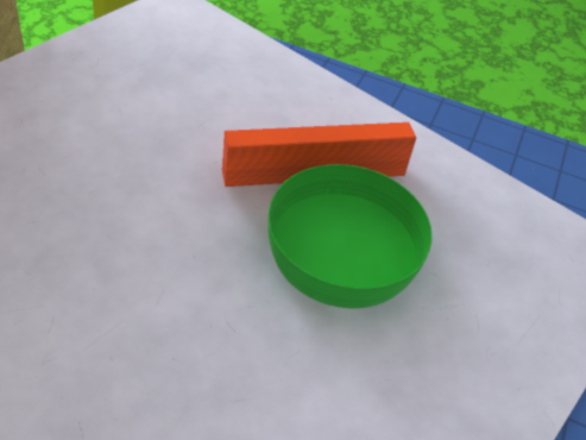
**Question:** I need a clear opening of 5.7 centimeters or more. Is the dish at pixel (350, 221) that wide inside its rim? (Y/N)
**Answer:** Y.

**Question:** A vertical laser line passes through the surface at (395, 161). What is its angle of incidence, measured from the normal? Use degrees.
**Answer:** 90

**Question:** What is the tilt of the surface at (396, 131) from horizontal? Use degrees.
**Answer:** 1

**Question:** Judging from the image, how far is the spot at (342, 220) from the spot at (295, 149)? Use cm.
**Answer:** 6.6

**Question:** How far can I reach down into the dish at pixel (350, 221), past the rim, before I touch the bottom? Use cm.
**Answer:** 2.7

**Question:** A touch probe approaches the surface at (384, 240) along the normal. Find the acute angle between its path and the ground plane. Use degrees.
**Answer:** 90

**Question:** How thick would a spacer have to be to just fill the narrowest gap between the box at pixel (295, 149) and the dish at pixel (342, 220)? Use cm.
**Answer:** 1.2

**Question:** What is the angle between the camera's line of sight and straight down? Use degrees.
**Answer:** 43

